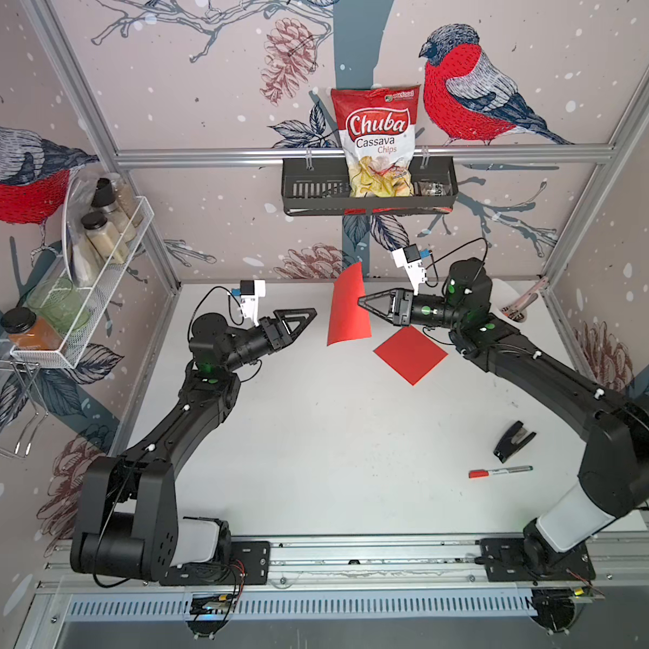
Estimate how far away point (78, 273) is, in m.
0.712
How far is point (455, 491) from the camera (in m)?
0.835
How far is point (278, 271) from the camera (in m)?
1.262
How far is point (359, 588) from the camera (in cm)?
73.1
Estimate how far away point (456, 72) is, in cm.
84.5
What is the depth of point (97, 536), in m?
0.428
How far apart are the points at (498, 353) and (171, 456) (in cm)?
47.3
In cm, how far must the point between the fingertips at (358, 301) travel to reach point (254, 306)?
19.3
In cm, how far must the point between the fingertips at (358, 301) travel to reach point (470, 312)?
20.4
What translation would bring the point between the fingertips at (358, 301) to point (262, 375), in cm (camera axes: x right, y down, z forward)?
-17.8, 13.7, -0.6
